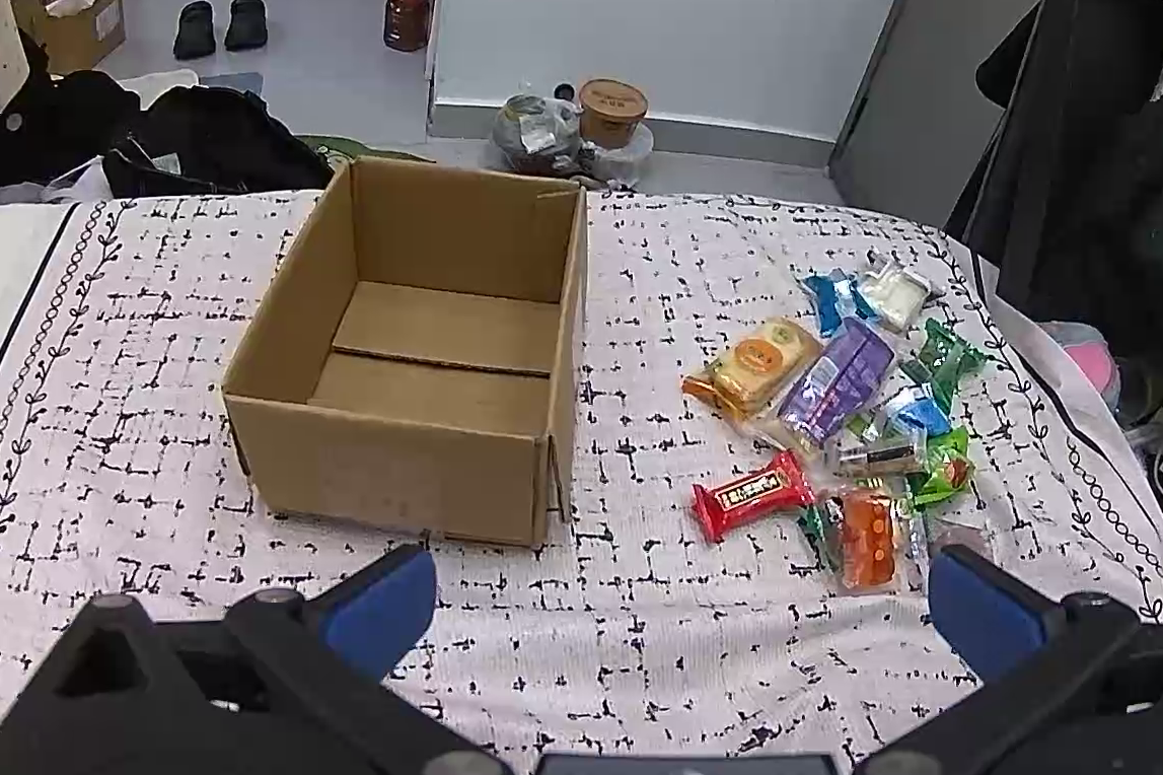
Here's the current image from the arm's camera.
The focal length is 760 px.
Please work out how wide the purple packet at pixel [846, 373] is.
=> about 0.043m
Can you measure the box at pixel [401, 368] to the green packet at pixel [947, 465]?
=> about 0.356m
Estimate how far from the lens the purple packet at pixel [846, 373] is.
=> about 0.503m
